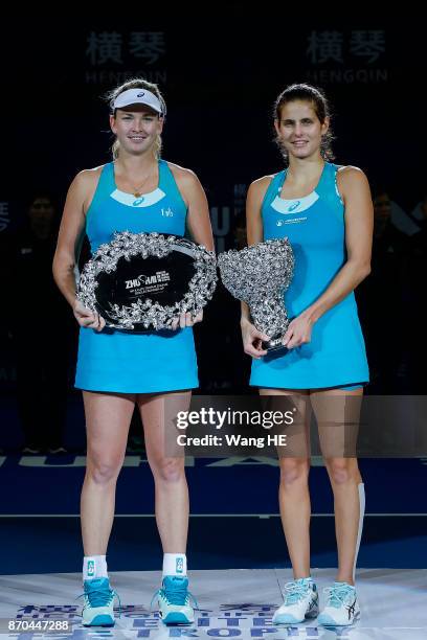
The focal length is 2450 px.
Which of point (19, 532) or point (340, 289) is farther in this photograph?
point (19, 532)

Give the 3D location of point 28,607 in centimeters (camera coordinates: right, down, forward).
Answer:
(-65, 101, 863)

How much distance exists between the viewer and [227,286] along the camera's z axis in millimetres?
8219

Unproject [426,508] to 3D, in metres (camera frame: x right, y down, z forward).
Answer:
(1.11, 0.99, 12.77)

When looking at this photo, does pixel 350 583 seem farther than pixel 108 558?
No

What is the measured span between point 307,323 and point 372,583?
5.75ft

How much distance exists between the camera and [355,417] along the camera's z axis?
821 centimetres

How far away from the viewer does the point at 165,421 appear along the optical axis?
8172mm

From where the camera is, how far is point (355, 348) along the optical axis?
8242 millimetres

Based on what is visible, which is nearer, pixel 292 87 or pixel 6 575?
pixel 292 87

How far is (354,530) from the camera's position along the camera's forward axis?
827cm

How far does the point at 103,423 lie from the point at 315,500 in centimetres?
485

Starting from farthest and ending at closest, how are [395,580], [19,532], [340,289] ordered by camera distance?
[19,532] > [395,580] > [340,289]

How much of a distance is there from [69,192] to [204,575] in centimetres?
197

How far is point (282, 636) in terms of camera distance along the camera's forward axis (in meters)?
7.87

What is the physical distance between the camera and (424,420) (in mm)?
16719

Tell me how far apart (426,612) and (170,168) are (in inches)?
70.0

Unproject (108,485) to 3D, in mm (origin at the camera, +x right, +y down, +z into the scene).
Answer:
(-356, 562, 8297)

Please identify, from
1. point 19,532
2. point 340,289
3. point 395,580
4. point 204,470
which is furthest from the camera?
point 204,470

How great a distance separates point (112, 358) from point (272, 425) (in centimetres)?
58

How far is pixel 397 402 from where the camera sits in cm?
1789

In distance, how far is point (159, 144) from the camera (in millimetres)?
8414

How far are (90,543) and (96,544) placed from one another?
2cm
